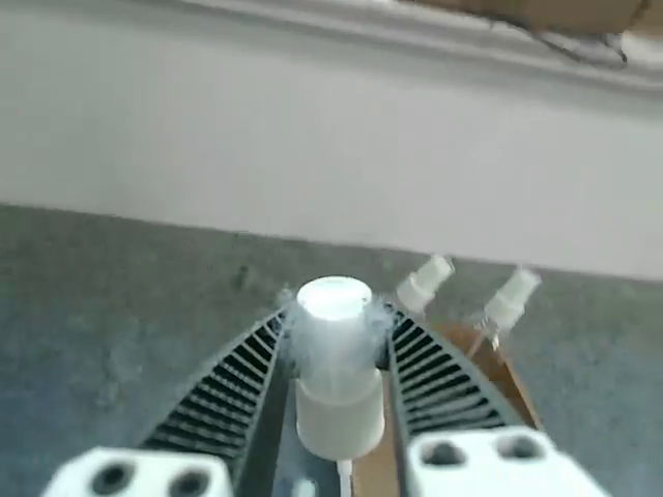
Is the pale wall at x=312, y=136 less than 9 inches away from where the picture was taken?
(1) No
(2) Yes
1
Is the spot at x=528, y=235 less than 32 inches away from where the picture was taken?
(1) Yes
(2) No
1
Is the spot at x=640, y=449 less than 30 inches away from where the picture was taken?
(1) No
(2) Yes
2
